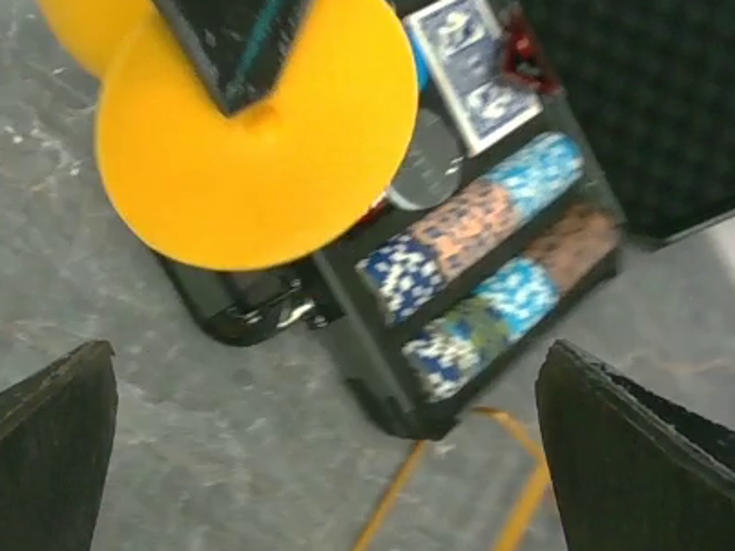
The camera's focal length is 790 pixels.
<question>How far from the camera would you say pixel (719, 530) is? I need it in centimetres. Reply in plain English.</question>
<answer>It's 8 cm away.</answer>
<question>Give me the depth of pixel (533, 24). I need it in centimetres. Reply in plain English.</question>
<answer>It's about 52 cm away.</answer>
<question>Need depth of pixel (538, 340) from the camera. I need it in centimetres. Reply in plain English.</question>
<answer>Close to 48 cm.</answer>
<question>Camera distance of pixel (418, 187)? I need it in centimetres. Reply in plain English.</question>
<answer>It's about 44 cm away.</answer>
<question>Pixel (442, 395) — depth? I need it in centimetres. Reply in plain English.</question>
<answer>Close to 43 cm.</answer>
